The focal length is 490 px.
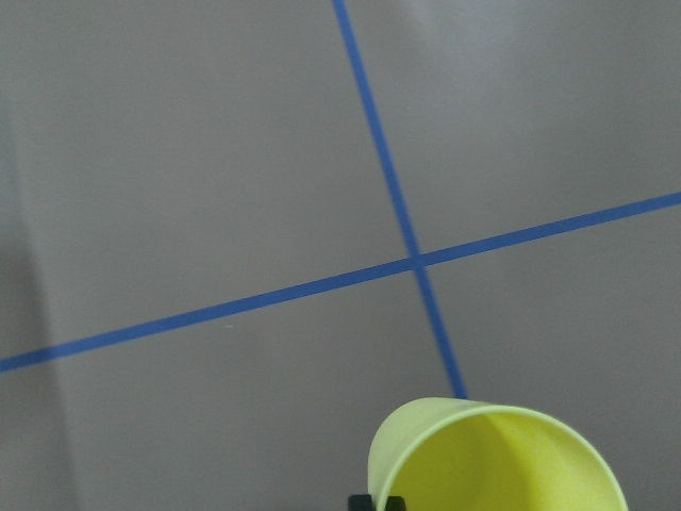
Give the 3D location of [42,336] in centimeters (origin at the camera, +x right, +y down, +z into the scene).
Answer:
(-22.9, 6.0, 37.8)

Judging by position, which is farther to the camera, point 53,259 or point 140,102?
point 140,102

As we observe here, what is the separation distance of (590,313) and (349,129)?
0.797ft

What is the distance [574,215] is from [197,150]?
0.31 m

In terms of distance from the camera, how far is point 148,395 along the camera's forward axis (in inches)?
14.61

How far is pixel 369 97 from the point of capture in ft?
1.37

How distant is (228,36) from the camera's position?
42.7 cm

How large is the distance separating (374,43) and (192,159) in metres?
0.18

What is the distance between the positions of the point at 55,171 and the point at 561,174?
1.361 ft

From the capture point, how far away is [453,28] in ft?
1.42

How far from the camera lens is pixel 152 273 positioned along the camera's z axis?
389mm

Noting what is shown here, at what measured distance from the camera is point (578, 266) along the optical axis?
0.40 m

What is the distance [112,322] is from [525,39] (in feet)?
1.36

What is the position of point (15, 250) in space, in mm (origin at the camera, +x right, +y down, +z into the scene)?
(-258, -6, 390)

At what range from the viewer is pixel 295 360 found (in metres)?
0.38

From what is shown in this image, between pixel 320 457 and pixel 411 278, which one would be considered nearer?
pixel 320 457

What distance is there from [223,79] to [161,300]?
0.19 meters

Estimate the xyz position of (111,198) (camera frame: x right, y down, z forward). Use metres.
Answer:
(-0.185, -0.048, 0.399)

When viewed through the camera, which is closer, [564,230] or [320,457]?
[320,457]

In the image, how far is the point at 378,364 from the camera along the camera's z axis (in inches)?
14.91

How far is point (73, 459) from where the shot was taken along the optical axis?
0.36 m
